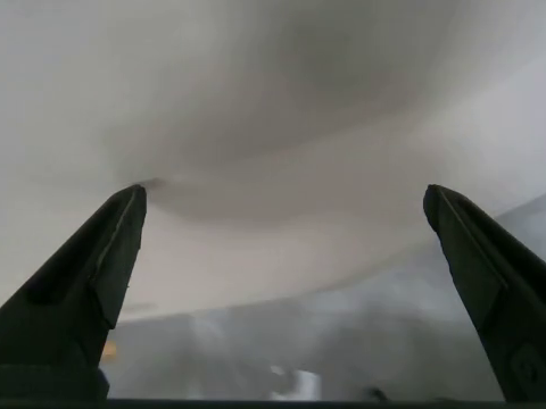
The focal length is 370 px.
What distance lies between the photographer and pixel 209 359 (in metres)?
0.93

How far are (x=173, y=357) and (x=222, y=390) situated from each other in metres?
0.15

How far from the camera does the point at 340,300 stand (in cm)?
73.6

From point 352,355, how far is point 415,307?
0.16 meters

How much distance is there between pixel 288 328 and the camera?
0.81 m

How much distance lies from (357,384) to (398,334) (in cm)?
13.2

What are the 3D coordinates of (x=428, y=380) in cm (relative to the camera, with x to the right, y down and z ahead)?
(26.0, 29.6, 62.9)

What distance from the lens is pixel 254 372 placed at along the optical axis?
854 millimetres

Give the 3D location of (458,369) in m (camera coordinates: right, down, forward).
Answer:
(0.299, 0.267, 0.605)

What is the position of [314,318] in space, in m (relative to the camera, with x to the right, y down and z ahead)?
(0.084, 0.236, 0.768)

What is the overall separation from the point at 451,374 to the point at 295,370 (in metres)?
0.31

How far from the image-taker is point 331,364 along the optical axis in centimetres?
74.2

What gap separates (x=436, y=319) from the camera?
632 mm

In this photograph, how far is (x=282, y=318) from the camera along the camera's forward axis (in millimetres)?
813

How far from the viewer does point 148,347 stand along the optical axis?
2.724 ft

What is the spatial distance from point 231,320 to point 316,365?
0.24 m

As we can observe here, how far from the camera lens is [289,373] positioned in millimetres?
797

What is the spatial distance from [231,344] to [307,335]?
0.723 ft
